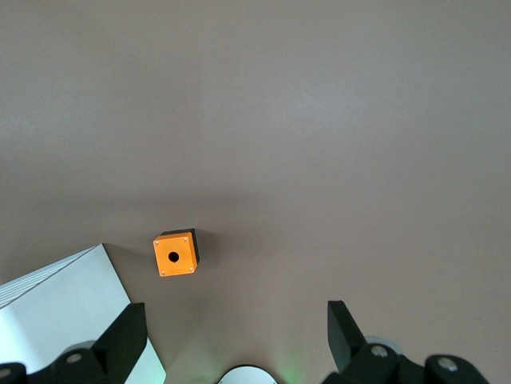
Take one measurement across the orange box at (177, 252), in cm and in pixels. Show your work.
Physical size: about 8.2 cm
Edges: (156, 256), (197, 249)
Apparent size = sqrt((197 - 156)^2 + (256 - 249)^2) = 42 px
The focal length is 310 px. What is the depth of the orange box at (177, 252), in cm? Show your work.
Depth = focal length * physical size / apparent size = 310 * 8.2 / 42 = 60.5 cm
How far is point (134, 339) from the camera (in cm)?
13.5
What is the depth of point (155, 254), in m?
0.685
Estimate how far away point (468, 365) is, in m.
0.095
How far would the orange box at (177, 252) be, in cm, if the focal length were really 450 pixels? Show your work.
Depth = focal length * physical size / apparent size = 450 * 8.2 / 42 = 87.9 cm
